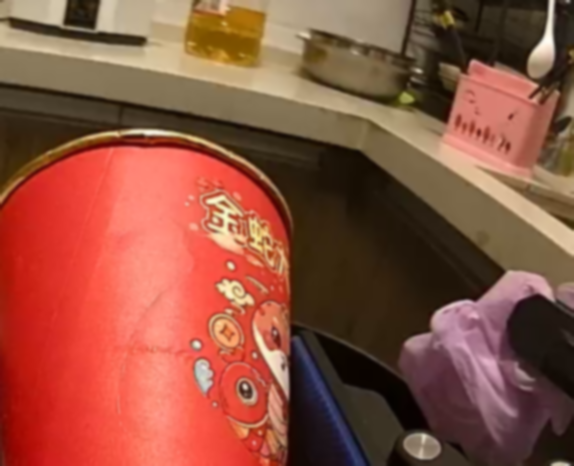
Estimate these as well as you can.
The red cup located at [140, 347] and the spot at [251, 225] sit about 4 cm from each other.
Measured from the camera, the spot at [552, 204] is 72 cm away.
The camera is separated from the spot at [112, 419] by 8 cm.
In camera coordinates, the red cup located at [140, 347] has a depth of 8 cm.
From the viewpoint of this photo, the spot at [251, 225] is 12 cm away.
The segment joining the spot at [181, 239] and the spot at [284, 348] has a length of 3 cm.
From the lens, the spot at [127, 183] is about 10 cm away.
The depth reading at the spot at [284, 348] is 11 cm.
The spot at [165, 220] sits 10 cm from the camera.
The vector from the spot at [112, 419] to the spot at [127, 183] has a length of 5 cm.
